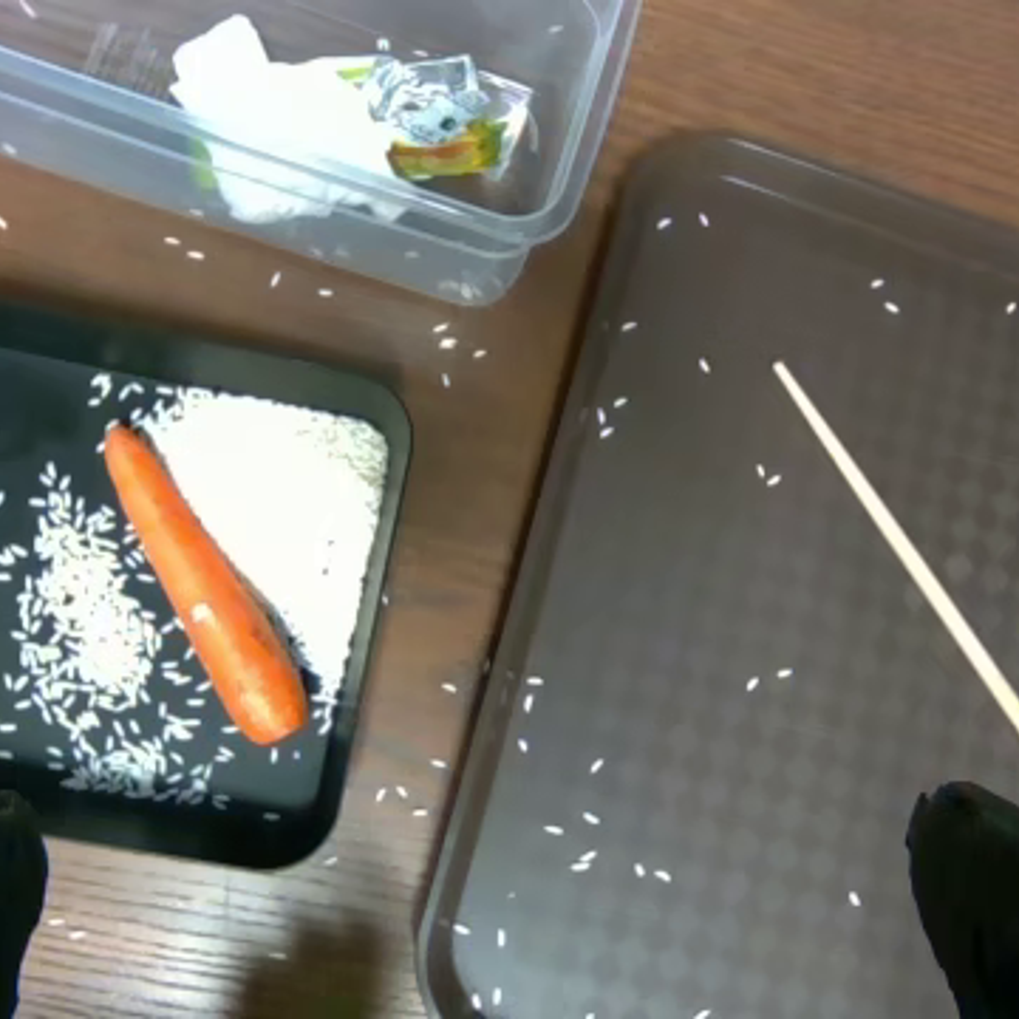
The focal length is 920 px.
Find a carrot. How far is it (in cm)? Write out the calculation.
Pixel: (256, 677)
Edges: (119, 429), (286, 734)
Size in the image = √((286 - 119)² + (734 - 429)²) = 348 px
True size ≈ 13.8 cm
Depth = focal length × true size / size in the image = 920 × 13.8 / 348 = 36.5 cm
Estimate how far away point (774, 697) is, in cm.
39.3
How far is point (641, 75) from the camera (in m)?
0.43
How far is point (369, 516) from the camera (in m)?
0.38
